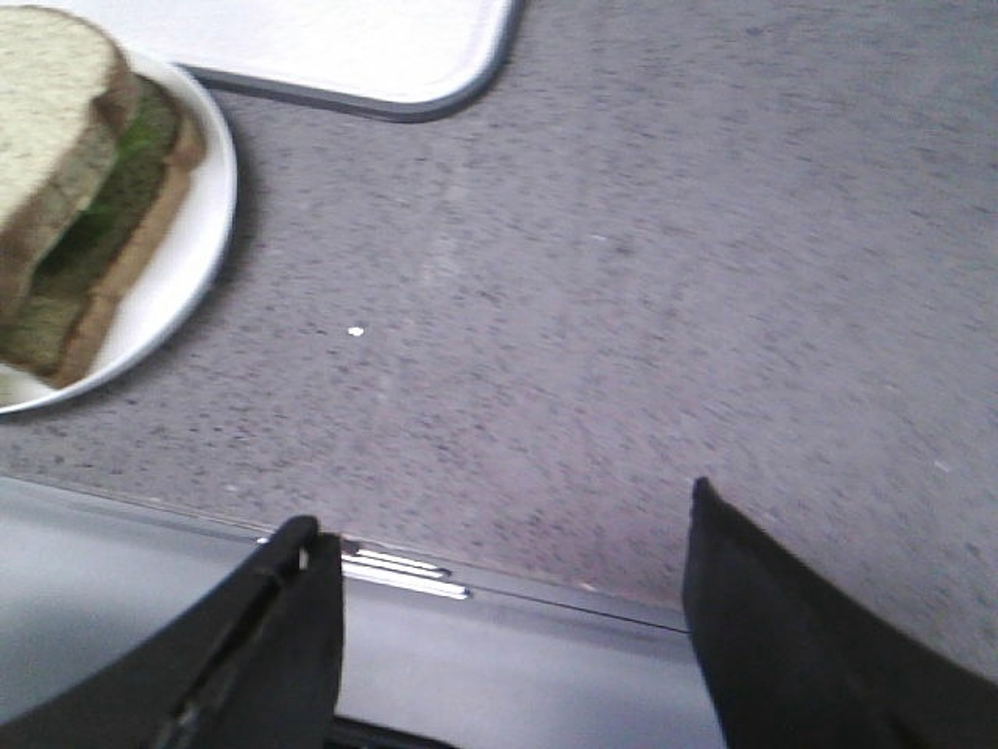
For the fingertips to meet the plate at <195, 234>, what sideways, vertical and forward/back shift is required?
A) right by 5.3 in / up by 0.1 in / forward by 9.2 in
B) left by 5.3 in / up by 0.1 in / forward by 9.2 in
B) left by 5.3 in / up by 0.1 in / forward by 9.2 in
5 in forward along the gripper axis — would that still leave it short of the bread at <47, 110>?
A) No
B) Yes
B) Yes
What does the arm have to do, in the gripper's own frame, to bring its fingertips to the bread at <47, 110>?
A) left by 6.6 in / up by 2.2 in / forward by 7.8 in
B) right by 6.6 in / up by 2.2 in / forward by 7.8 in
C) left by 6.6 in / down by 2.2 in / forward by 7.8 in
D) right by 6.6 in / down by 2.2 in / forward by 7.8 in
A) left by 6.6 in / up by 2.2 in / forward by 7.8 in
